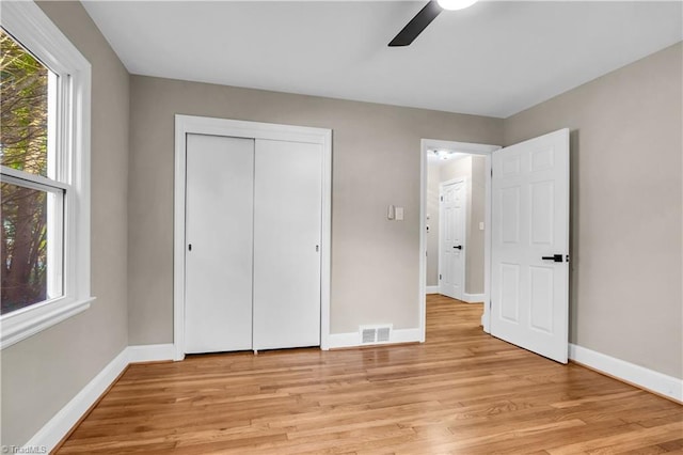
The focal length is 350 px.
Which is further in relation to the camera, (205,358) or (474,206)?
(474,206)

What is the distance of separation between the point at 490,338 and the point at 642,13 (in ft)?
10.0

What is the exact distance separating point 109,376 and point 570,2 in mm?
3792

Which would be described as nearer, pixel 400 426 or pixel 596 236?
pixel 400 426

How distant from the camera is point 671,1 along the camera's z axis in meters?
2.00

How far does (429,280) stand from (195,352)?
15.6 ft

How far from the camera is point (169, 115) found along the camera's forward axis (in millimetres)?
3033

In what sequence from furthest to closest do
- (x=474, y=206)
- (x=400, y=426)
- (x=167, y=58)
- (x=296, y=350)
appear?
(x=474, y=206)
(x=296, y=350)
(x=167, y=58)
(x=400, y=426)

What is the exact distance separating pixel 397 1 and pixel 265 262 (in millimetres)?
2288

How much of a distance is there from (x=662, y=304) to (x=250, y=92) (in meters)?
3.68

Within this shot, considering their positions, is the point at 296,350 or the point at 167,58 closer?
the point at 167,58

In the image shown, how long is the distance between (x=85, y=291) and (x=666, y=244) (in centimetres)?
384

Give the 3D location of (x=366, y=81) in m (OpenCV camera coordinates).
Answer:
(0.22, -1.28, 3.08)

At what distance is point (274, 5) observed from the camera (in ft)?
6.73

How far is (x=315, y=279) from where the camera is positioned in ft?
11.1

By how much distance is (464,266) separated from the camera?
5.98 m

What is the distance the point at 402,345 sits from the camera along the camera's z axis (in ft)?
11.7

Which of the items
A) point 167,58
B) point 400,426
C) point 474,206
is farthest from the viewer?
point 474,206

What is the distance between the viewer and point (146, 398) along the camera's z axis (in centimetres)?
235

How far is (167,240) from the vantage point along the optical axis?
3029mm

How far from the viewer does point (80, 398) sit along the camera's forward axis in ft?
6.69

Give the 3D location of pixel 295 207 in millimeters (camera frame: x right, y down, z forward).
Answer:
(-442, -188, 3342)

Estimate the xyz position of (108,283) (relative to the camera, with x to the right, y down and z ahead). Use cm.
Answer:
(-166, 40, 249)
